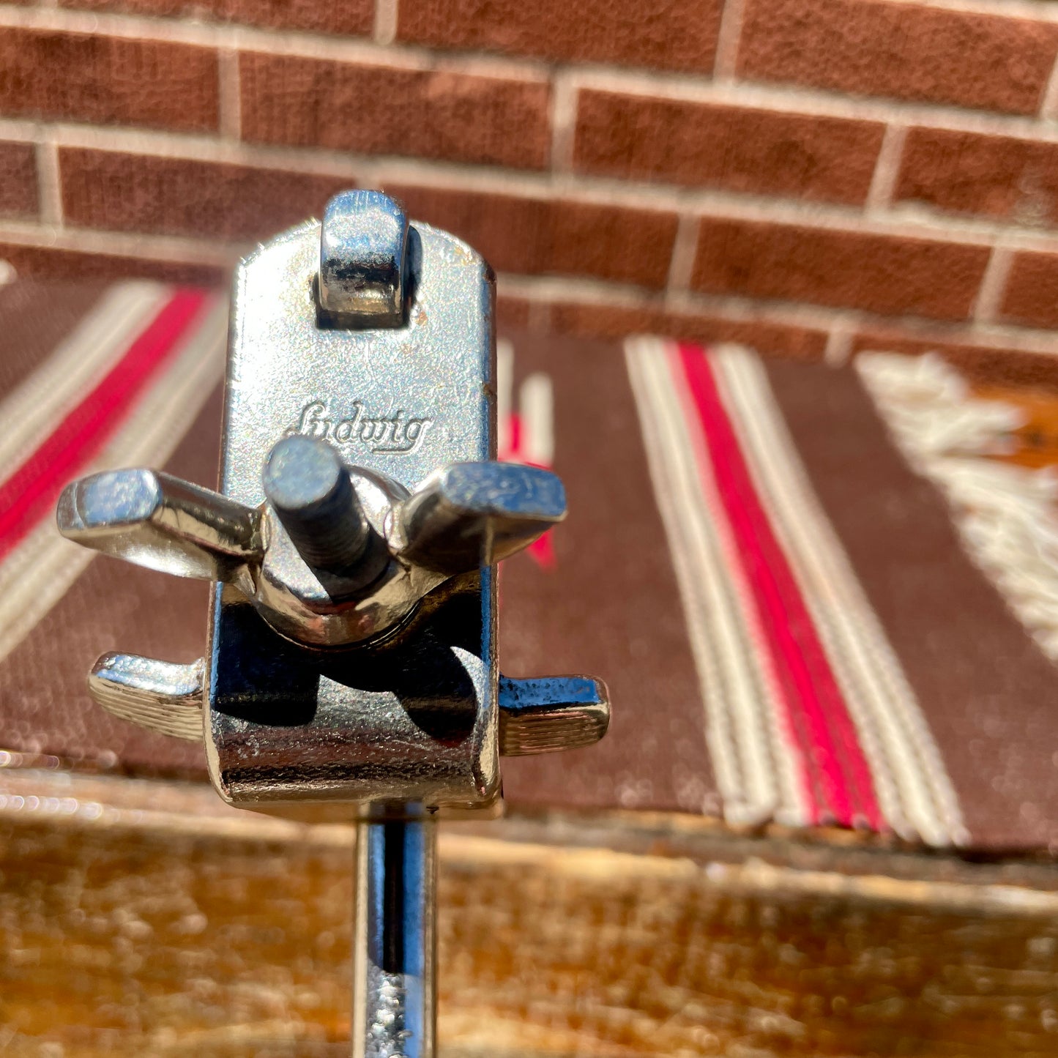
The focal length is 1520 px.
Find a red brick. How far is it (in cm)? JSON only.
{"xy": [394, 111], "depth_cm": 96.3}
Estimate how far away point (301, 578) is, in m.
0.43
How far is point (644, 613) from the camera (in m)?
0.76
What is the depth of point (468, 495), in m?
0.40
